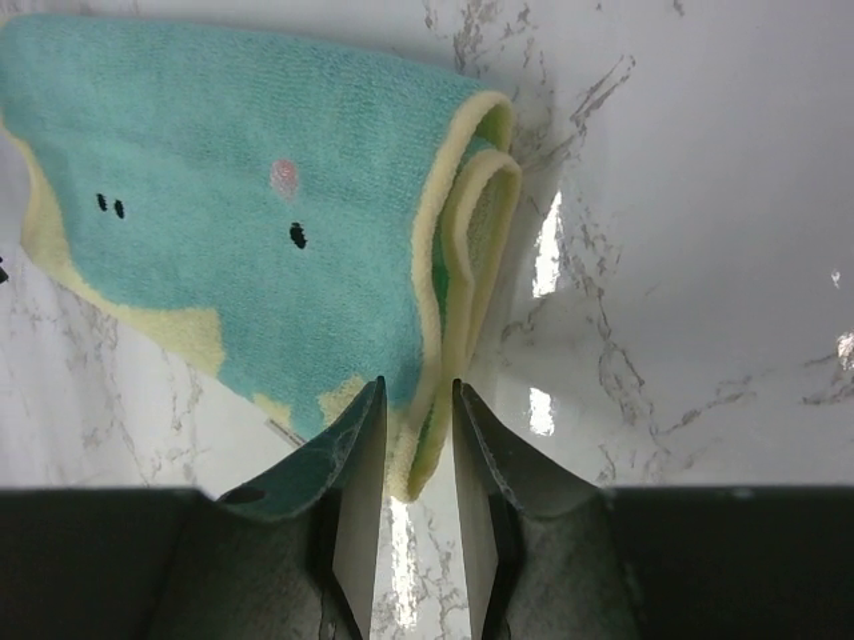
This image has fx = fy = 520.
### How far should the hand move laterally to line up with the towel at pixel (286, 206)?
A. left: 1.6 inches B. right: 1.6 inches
A

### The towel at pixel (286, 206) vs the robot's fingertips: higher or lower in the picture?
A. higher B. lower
A

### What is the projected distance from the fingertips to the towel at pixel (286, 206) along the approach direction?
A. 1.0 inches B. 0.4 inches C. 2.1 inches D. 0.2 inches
C

